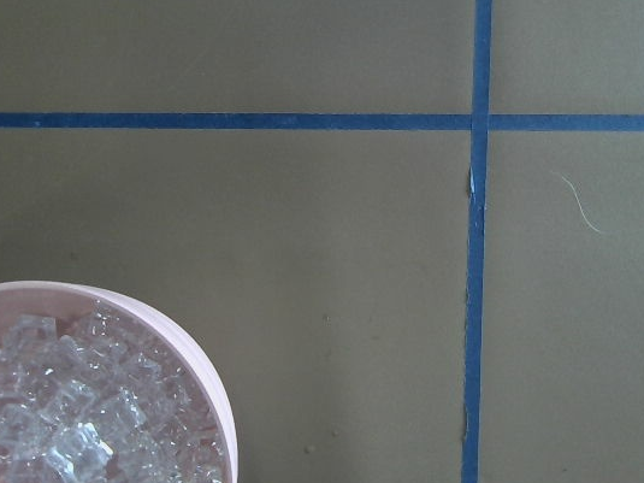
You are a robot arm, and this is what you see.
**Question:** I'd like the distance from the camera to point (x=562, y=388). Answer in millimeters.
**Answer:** Approximately 357 mm.

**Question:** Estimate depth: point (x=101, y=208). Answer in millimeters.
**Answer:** Approximately 374 mm.

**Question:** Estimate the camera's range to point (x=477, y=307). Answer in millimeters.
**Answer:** Approximately 358 mm.

